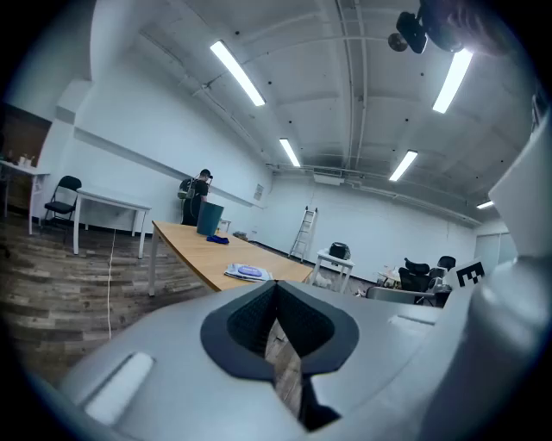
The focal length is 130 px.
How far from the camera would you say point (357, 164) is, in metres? 3.482 metres, roughly.
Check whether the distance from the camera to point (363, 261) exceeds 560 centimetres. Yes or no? no
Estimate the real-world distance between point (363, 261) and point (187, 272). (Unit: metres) Around 4.384 metres, point to point.
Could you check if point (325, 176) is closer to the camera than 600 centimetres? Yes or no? yes
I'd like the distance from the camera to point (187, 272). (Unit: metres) Depth: 1.547 metres.
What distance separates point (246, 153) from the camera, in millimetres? About 3642 millimetres from the camera.
